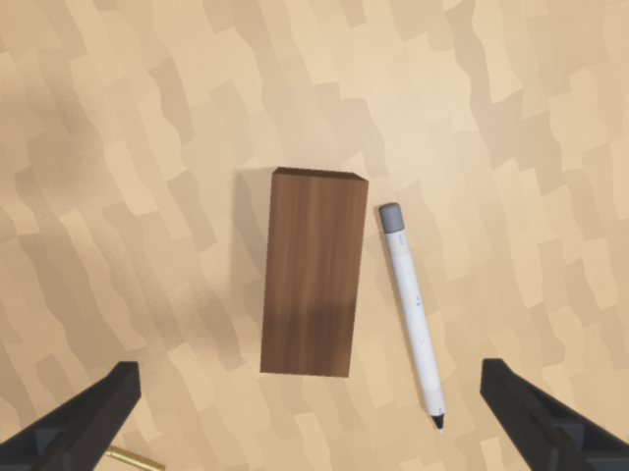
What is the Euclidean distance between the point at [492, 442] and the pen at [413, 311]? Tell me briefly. About 0.102m apart.
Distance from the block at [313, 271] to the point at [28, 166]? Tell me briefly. I'd say 0.156m.
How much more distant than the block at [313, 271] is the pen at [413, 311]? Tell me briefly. Something like 0.051m.
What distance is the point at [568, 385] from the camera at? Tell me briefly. The camera is 0.259m from the point at [568, 385].
